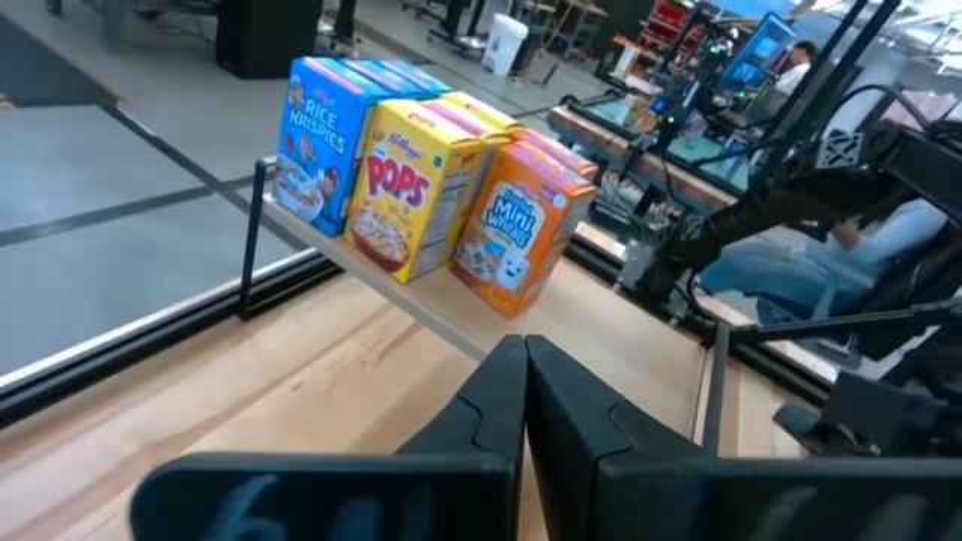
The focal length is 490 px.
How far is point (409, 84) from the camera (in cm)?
41.6
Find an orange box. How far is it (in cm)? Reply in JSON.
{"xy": [565, 157], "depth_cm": 40.3}
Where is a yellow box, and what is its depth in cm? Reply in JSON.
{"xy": [462, 98], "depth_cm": 43.2}
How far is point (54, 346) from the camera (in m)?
1.288
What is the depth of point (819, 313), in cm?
196.4
